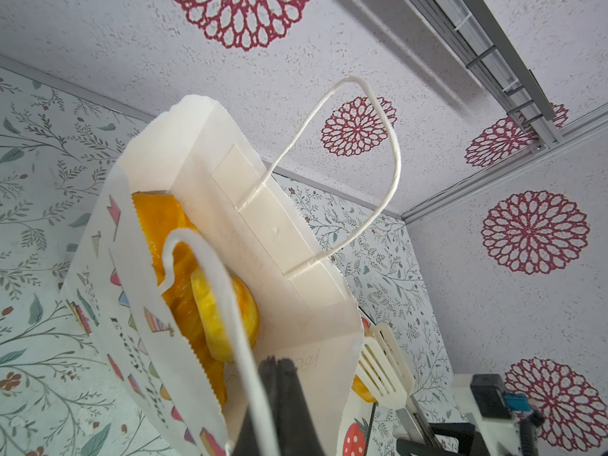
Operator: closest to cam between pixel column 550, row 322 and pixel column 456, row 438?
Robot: pixel column 456, row 438
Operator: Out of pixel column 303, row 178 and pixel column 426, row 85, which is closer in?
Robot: pixel column 426, row 85
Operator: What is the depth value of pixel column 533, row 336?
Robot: 72.8 cm
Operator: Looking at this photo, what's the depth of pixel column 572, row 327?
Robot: 68.4 cm
